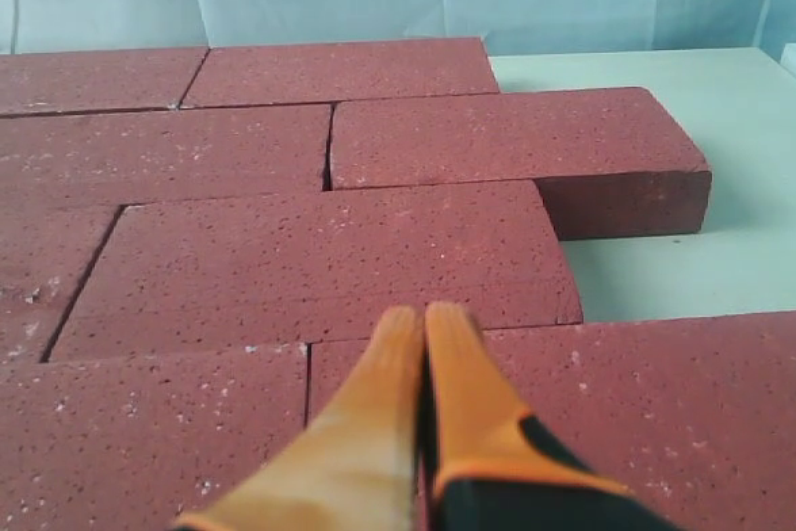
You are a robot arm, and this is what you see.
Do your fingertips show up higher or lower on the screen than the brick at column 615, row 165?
lower
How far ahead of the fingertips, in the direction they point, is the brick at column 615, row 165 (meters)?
approximately 0.288 m
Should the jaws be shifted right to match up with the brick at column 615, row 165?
yes
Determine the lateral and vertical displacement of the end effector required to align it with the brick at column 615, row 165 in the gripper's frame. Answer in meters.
right 0.117 m, then down 0.066 m
